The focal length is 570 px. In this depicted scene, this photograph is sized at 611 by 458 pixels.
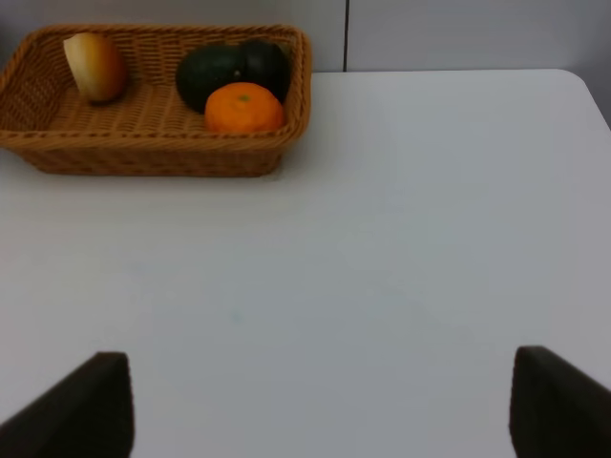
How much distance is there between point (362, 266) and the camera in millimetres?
476

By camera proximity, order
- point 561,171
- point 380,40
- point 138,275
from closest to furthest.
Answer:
1. point 138,275
2. point 561,171
3. point 380,40

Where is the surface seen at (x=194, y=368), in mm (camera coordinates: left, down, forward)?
(79, 98, 418)

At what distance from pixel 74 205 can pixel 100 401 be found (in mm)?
473

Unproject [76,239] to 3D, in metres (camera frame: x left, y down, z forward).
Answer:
(0.199, 0.006, 0.509)

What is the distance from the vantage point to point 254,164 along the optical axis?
532 millimetres

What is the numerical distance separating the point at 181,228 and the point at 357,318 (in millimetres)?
181

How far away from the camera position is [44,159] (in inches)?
21.22

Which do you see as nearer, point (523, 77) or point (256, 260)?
point (256, 260)

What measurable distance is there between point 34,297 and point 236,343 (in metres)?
0.173

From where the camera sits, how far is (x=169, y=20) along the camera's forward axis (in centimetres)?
63.7

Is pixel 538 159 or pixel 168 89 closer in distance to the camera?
pixel 538 159

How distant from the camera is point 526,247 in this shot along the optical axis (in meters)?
0.484

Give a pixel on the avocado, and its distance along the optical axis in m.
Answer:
(212, 78), 0.561 m

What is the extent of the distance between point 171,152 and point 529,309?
325 millimetres

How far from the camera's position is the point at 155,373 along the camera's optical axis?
0.417 meters

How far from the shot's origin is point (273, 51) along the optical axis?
57.2 cm

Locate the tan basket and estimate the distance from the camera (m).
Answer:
(144, 154), 0.520 m

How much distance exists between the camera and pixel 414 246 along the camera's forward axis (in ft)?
1.607

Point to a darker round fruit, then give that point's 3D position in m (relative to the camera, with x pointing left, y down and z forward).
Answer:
[265,59], at (0.037, -0.169, 0.563)
